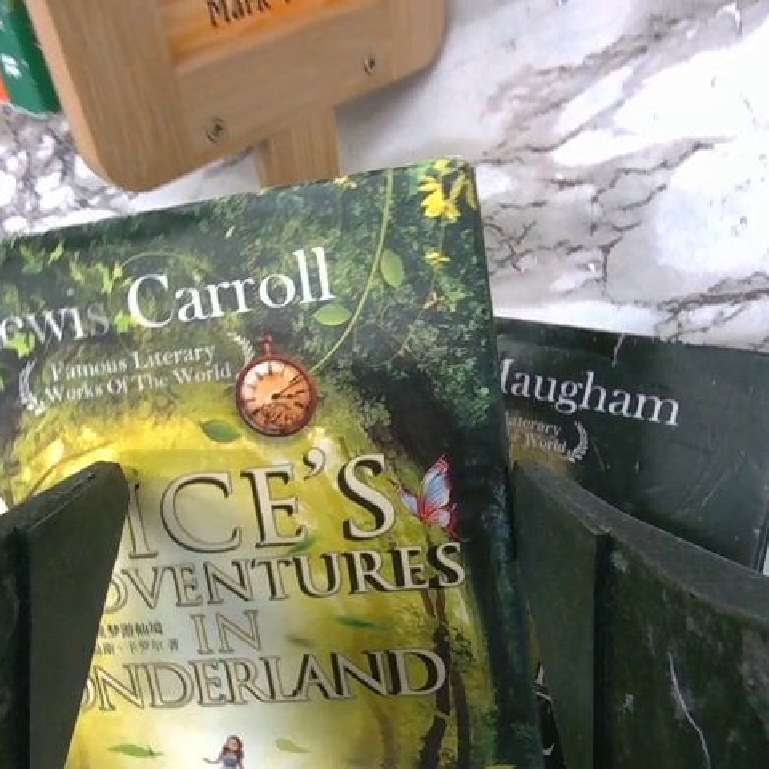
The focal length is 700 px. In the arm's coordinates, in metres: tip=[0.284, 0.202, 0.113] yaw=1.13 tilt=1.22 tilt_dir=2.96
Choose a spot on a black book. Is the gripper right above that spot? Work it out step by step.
Black book: at (656, 417)
Going straight down, the gripper lands at: (311, 474)
Offset right in the picture ≈ 0.056 m
Offset up in the picture ≈ 0.020 m
Picture right, in the arm's axes = (cos(yaw), sin(yaw)) = (cos(1.13), sin(1.13)) = (0.427, 0.904)
Picture up, in the arm's axes = (-sin(yaw), cos(yaw)) = (-0.904, 0.427)
Move = offset right * picture right + offset up * picture up = 0.056 * (0.427, 0.904) + 0.020 * (-0.904, 0.427) = (0.006, 0.059) m
Goal = tip + move = (0.284, 0.202) + (0.006, 0.059) = (0.290, 0.261) m
Distance to move = sqrt(0.006^2 + 0.059^2) = 0.059 m
Lined up (within 0.02 m)? 0.059 >= 0.02, so no
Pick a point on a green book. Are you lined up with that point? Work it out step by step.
Green book: at (236, 343)
Going straight down, the gripper lands at: (311, 474)
Offset right in the picture ≈ -0.001 m
Offset up in the picture ≈ 0.024 m
Picture right, in the arm's axes = (cos(yaw), sin(yaw)) = (cos(1.13), sin(1.13)) = (0.427, 0.904)
Picture up, in the arm's axes = (-sin(yaw), cos(yaw)) = (-0.904, 0.427)
Move = offset right * picture right + offset up * picture up = -0.001 * (0.427, 0.904) + 0.024 * (-0.904, 0.427) = (-0.022, 0.009) m
Goal = tip + move = (0.284, 0.202) + (-0.022, 0.009) = (0.262, 0.211) m
Distance to move = sqrt((-0.022)^2 + 0.009^2) = 0.024 m
Lined up (within 0.02 m)? 0.024 >= 0.02, so no
